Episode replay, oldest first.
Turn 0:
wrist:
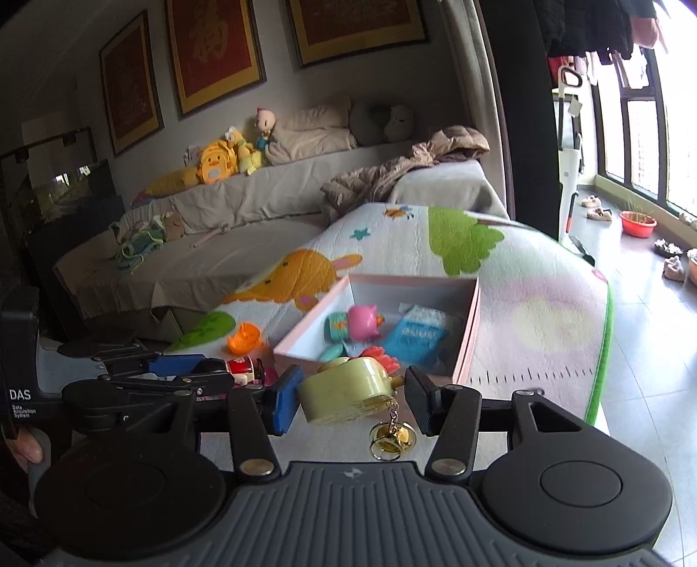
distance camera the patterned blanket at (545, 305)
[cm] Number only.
41.6
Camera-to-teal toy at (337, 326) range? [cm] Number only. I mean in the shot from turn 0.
42.2
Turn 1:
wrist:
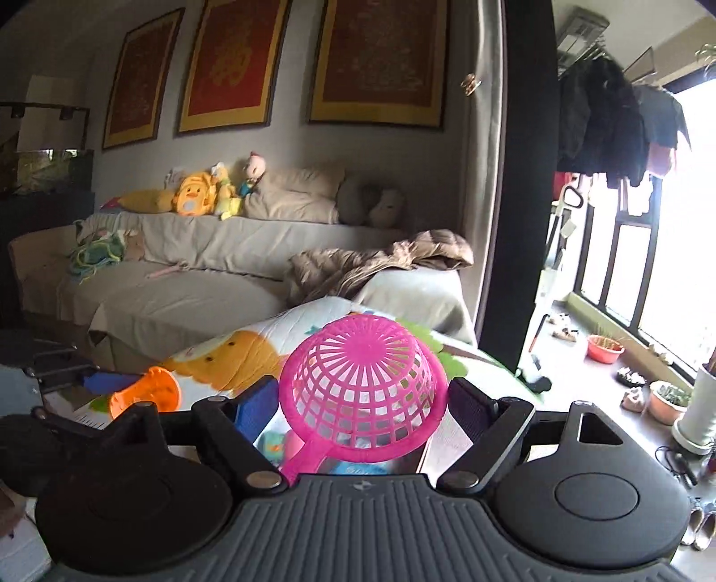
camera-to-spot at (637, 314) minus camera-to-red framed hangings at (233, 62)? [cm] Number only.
62.7
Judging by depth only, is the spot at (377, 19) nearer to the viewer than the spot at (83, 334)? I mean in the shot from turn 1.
Nope
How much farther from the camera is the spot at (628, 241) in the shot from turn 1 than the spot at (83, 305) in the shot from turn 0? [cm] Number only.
72.1
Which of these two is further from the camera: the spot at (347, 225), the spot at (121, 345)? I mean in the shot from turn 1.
spot at (347, 225)
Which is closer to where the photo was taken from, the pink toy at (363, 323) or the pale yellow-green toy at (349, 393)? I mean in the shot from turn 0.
pale yellow-green toy
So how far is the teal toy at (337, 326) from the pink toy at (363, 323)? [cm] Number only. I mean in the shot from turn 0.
3.4
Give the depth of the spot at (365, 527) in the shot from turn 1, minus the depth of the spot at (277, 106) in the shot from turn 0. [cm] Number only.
-151.4
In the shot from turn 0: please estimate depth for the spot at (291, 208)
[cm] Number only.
157.0
